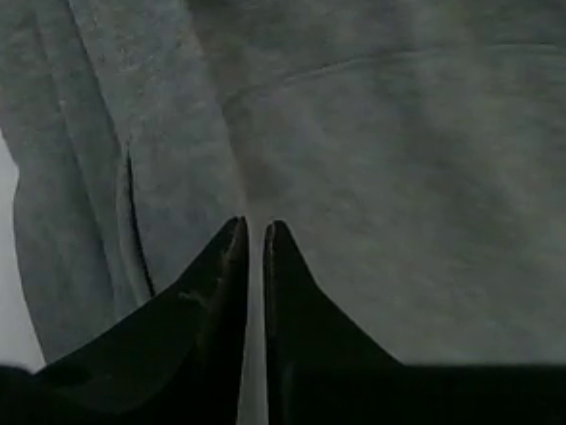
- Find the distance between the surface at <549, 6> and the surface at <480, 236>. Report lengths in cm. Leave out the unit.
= 7.4
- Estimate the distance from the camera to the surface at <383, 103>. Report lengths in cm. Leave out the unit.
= 22.4
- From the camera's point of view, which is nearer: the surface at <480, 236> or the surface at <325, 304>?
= surface at <325, 304>
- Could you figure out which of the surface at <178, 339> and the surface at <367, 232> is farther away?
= surface at <367, 232>
